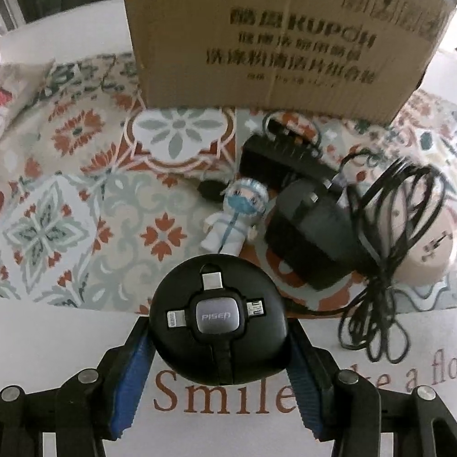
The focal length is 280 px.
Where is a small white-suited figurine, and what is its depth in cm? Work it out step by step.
Position in the image: (229, 228)
Opposite edges: (222, 209), (256, 232)
Size in the image = sqrt((256 - 222)^2 + (232 - 209)^2) = 41 px
Actual size: about 2.3 cm
Distance from the camera = focal length * actual size / size in the image = 280 * 2.3 / 41 = 15.7 cm
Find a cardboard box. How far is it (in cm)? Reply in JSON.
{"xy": [300, 27], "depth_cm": 13.4}
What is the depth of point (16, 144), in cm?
20.6
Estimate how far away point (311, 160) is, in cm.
16.6
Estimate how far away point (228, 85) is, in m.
0.189
